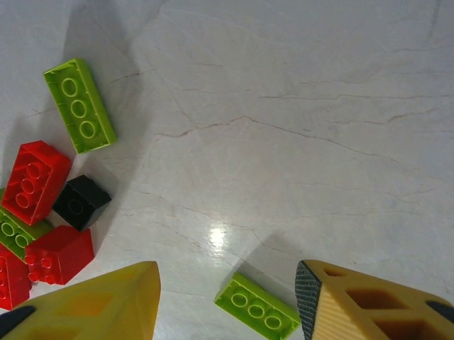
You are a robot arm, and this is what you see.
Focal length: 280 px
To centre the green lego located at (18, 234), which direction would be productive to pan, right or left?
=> left
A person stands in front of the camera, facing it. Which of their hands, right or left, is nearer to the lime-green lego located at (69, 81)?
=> right
